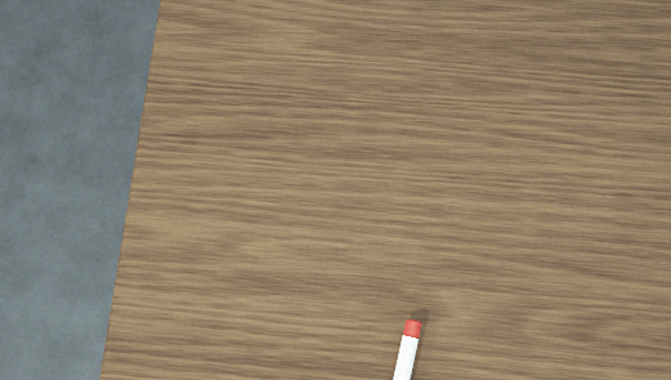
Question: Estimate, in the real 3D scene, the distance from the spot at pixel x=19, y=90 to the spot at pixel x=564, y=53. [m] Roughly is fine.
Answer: 1.04 m.

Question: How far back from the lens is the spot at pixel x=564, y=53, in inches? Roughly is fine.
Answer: 17 in.

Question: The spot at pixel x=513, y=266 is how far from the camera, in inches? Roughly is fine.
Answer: 16 in.

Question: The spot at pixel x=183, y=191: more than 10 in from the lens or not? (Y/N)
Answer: Y.

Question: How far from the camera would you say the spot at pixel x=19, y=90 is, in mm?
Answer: 1206 mm.

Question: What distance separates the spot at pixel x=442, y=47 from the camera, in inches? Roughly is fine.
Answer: 17 in.

